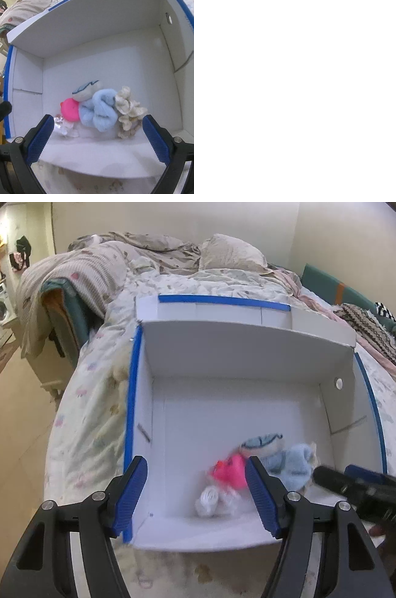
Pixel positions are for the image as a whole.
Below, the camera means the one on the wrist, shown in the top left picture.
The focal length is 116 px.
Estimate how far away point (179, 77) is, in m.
0.159
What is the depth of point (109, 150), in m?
0.150
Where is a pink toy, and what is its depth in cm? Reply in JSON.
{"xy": [71, 110], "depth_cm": 21.1}
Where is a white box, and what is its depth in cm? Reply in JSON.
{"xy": [118, 32], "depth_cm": 23.3}
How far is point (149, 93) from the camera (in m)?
0.192
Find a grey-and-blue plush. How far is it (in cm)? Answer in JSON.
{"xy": [86, 92], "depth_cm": 19.2}
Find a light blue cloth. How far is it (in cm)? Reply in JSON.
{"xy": [102, 110], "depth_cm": 15.5}
